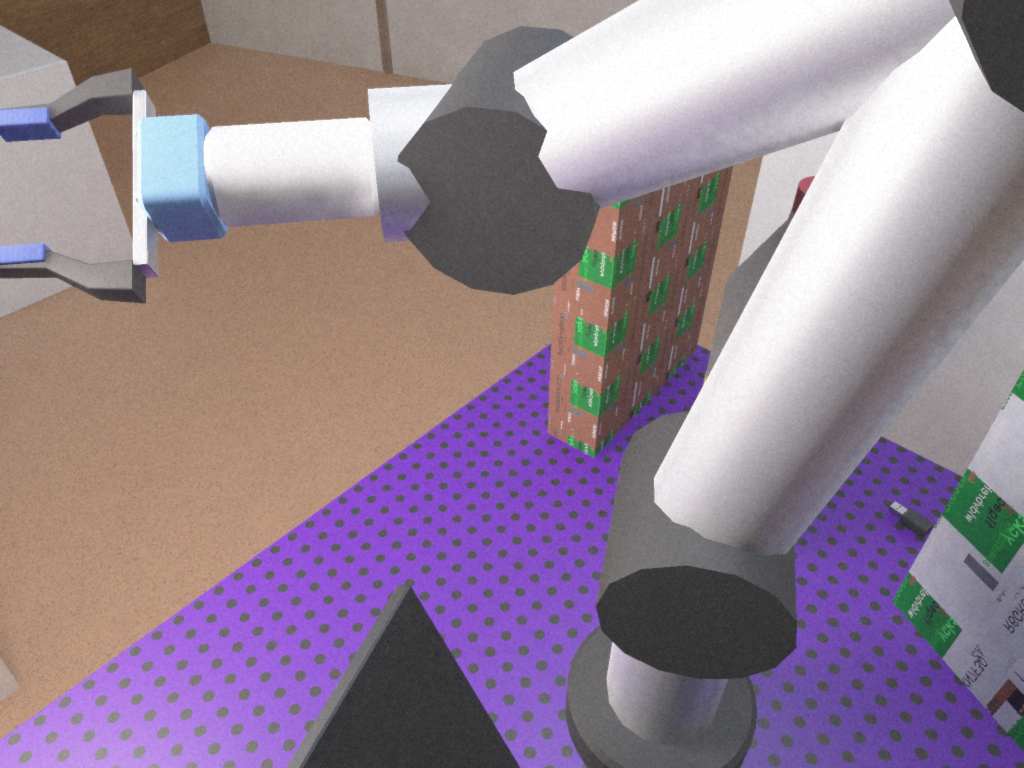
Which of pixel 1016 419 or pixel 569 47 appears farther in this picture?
pixel 1016 419

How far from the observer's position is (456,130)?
344 mm

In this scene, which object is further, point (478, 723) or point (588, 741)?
point (588, 741)

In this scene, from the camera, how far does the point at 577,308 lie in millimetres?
639

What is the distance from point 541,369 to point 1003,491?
17.15 inches

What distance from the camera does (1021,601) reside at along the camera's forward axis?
19.83 inches

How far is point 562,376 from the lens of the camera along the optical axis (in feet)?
2.29

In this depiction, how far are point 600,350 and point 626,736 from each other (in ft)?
0.94

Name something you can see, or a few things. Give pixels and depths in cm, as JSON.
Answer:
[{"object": "box", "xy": [632, 307], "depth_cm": 65.4}]

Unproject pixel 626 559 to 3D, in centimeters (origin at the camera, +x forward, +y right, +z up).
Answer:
(37.9, 5.4, -8.3)

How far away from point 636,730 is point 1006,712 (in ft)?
0.84

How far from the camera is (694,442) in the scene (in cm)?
35.6

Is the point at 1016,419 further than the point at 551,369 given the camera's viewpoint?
No

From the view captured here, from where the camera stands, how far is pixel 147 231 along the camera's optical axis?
36.8 centimetres

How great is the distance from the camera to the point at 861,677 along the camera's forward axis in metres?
0.57

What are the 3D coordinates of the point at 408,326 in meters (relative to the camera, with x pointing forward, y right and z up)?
(2.091, -0.271, 0.150)

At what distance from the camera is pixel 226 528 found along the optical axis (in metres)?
1.60

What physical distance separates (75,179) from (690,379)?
6.292ft
